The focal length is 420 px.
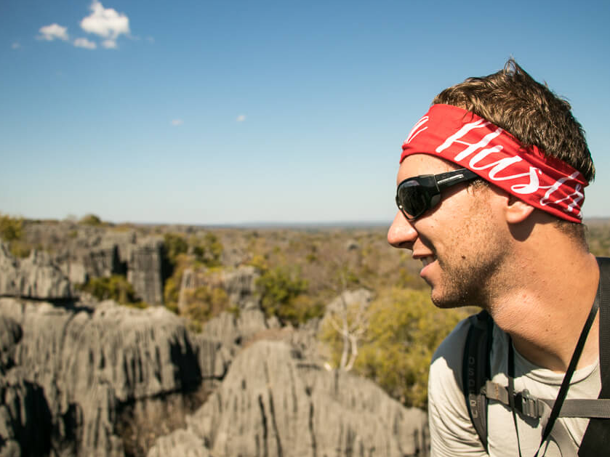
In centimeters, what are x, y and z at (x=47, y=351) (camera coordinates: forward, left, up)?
(1598, 944, -452)

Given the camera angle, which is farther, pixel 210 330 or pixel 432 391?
pixel 210 330

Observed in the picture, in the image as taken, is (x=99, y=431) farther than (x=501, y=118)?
Yes

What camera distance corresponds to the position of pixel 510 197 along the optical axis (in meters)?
1.07

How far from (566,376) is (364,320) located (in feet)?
58.0

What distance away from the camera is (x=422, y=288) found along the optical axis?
88.2 ft

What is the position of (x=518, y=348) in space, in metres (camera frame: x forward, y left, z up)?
(1.22, -0.64, -0.36)

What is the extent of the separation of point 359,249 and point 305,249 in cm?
609

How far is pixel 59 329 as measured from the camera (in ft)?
54.1

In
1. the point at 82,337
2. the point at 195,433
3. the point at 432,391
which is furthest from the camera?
the point at 82,337

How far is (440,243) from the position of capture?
3.62 ft

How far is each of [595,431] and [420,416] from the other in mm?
10741

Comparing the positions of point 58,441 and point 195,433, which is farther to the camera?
point 58,441

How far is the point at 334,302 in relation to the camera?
24015 millimetres

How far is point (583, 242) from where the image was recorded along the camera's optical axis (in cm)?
112

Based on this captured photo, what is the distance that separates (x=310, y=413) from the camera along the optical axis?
1075 centimetres

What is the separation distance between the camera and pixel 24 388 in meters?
12.4

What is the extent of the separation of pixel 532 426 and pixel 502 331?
30 centimetres

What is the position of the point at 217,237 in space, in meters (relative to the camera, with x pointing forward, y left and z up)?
(55.04, 11.26, -1.23)

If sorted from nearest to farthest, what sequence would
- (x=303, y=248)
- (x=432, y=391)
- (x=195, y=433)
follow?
(x=432, y=391) < (x=195, y=433) < (x=303, y=248)

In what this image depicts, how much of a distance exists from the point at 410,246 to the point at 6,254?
28.1 m

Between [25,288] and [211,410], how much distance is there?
1334cm

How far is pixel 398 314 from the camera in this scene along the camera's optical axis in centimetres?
1504
